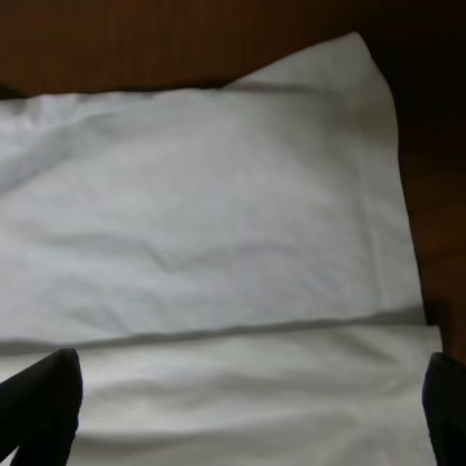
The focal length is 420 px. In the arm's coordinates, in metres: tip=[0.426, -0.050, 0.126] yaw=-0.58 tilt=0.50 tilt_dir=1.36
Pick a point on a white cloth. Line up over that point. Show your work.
White cloth: pixel (88, 221)
Going straight down, the gripper lands at: (301, 303)
Error right in the image ~ -0.121 m
Error up in the image ~ 0.044 m
Image right, in the arm's axes = (cos(yaw), sin(yaw)) = (cos(-0.58), sin(-0.58)) = (0.836, -0.548)
Image up, in the arm's axes = (-sin(yaw), cos(yaw)) = (0.548, 0.836)
Move = error right * image right + error up * image up = -0.121 * (0.836, -0.548) + 0.044 * (0.548, 0.836) = (-0.077, 0.103) m
Goal = tip + move = (0.426, -0.050) + (-0.077, 0.103) = (0.349, 0.053) m
Distance to move = sqrt((-0.077)**2 + 0.103**2) = 0.129 m
Already lined up (within 0.02 m)? 0.129 >= 0.02, so no
